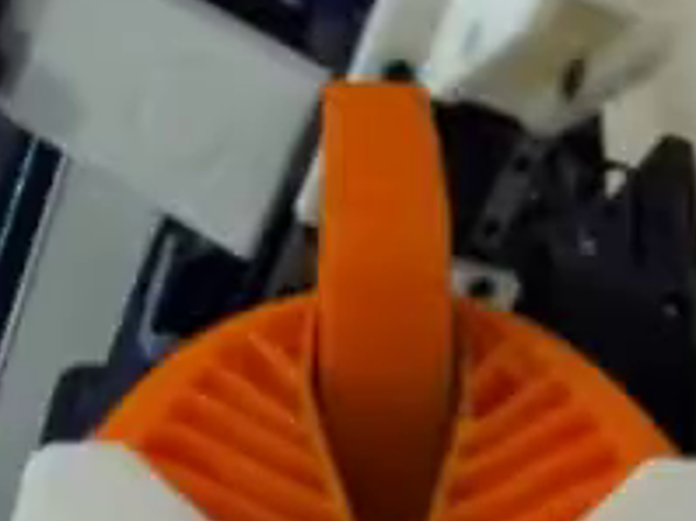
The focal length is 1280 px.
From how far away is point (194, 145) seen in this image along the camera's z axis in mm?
354

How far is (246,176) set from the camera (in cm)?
35.0

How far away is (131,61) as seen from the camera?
355mm

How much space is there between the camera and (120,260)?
2.169m

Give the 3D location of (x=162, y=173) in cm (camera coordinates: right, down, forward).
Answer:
(-5.2, -2.5, 35.8)

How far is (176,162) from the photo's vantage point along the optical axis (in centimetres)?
35.6

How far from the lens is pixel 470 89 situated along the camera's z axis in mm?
295

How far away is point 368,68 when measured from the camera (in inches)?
12.55

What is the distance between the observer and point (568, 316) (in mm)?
478

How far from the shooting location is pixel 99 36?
0.357 metres
